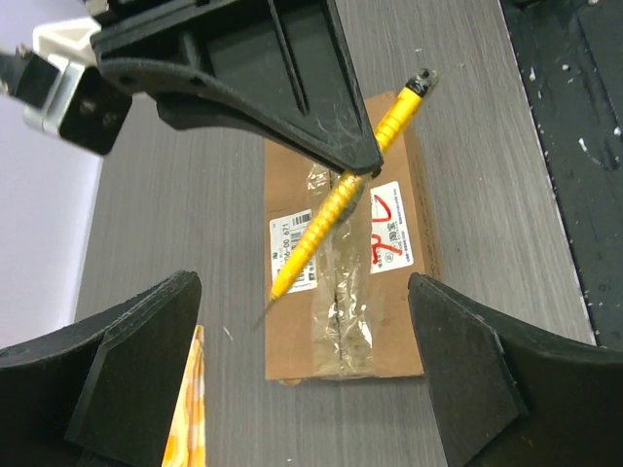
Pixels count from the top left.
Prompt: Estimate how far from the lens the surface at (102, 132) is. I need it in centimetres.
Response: 21.2 cm.

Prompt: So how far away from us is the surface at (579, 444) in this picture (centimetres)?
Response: 6.1 cm.

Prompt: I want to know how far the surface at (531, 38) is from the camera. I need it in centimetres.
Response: 40.3 cm.

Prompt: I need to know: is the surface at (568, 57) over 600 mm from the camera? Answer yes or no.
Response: No.

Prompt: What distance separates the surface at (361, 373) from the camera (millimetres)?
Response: 289 mm.

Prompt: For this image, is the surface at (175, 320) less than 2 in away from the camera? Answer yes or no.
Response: No.

